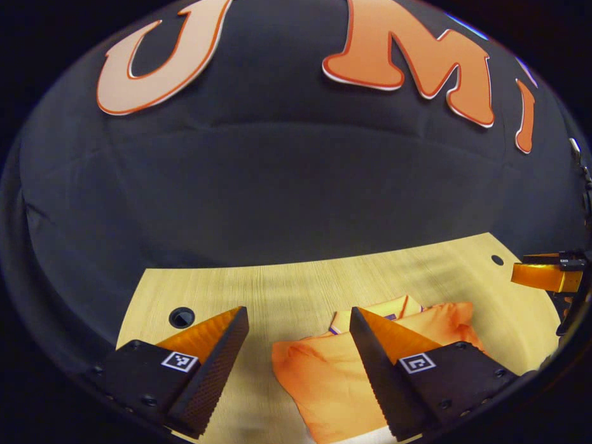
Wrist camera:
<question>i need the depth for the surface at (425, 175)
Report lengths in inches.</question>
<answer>12.6</answer>
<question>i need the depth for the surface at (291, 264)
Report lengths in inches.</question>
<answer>17.4</answer>
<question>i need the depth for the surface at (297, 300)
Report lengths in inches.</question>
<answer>13.9</answer>
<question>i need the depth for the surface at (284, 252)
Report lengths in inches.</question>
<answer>16.5</answer>
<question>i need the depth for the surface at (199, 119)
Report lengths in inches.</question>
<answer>9.2</answer>
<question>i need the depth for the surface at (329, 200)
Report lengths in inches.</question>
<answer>13.5</answer>
